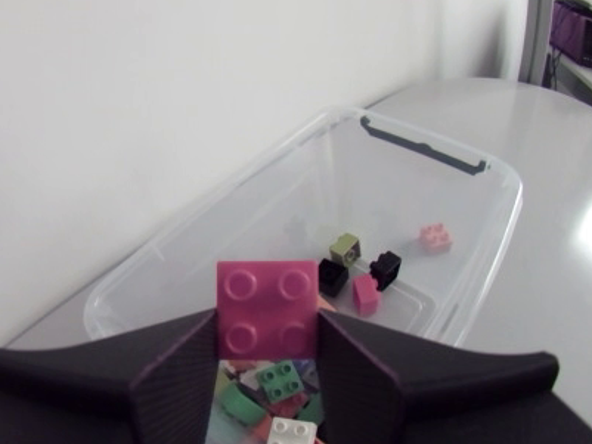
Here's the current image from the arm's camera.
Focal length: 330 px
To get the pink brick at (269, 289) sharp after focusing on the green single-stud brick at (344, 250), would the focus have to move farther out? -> No.
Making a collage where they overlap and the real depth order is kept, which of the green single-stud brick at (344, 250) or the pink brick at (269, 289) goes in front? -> The pink brick.
